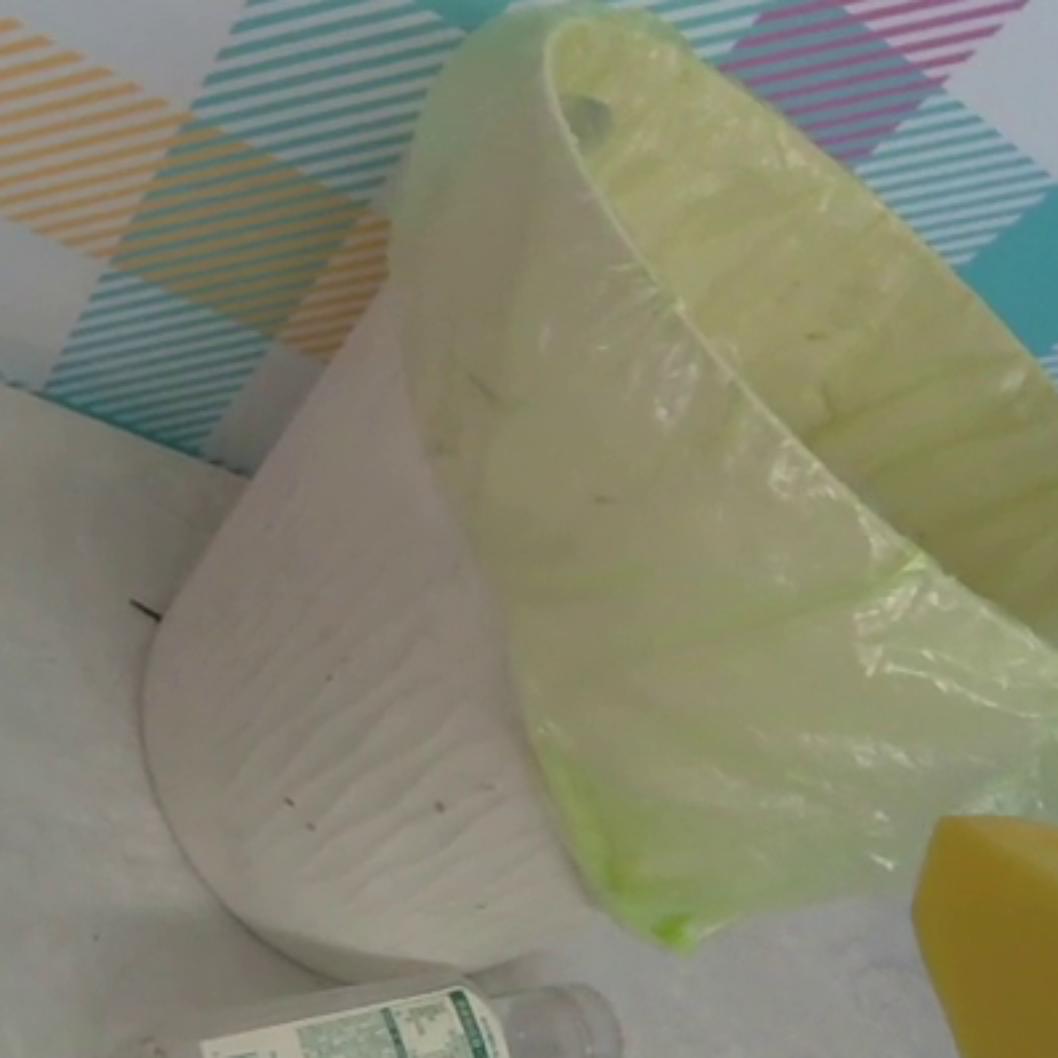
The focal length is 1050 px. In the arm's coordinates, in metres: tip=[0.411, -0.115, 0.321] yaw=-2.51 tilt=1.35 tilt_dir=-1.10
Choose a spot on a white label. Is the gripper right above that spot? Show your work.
White label: at (427, 1054)
Spot straight below the gripper: below the picture
Offset right in the picture ≈ 0.169 m
Offset up in the picture ≈ 0.085 m
Picture right, in the arm's axes = (cos(yaw), sin(yaw)) = (cos(-2.51), sin(-2.51)) = (-0.807, -0.590)
Picture up, in the arm's axes = (-sin(yaw), cos(yaw)) = (0.590, -0.807)
Move = offset right × picture right + offset up × picture up = 0.169 × (-0.807, -0.590) + 0.085 × (0.590, -0.807) = (-0.086, -0.168) m
Goal = tip + move = (0.411, -0.115) + (-0.086, -0.168) = (0.325, -0.283) m
Length of the move = √((-0.086)² + (-0.168)²) = 0.189 m
Lined up (within 0.02 m)? 0.189 ≥ 0.02, so no
